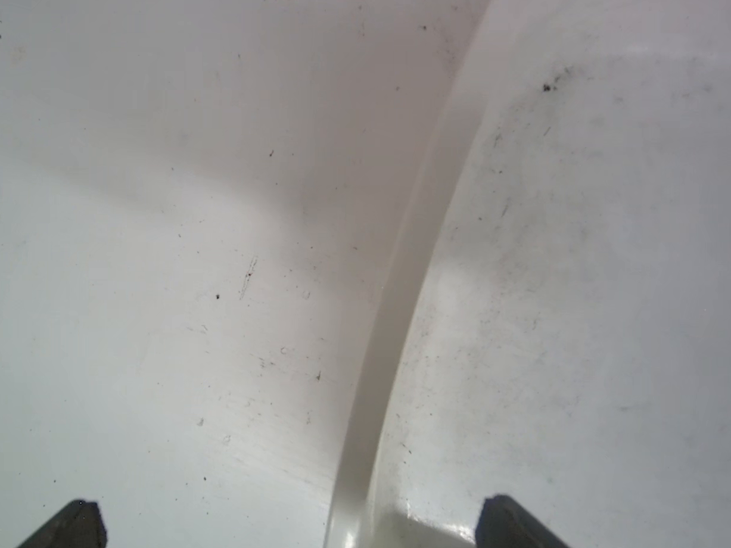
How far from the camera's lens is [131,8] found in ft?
0.536

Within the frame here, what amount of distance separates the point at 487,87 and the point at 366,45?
0.166ft

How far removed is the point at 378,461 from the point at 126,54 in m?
0.204

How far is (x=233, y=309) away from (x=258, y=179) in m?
0.055

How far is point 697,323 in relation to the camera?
7.15 inches

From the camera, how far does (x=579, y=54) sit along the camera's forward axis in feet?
0.567

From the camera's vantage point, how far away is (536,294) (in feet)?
0.586

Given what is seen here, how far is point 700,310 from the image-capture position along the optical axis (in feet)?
0.595

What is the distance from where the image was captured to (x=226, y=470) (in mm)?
179

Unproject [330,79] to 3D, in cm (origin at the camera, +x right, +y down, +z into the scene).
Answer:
(-1.6, -7.5, 16.9)

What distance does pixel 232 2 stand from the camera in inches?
6.51

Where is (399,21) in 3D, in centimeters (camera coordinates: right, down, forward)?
(1.2, -9.4, 16.9)

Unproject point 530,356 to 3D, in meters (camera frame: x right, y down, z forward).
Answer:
(0.066, 0.033, 0.180)

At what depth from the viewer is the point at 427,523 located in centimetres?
18.5

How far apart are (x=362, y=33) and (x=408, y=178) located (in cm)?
5.8

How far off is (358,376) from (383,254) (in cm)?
5.1

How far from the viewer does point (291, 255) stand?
0.174 m

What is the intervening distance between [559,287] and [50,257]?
0.227 metres

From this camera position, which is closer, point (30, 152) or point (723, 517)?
point (30, 152)
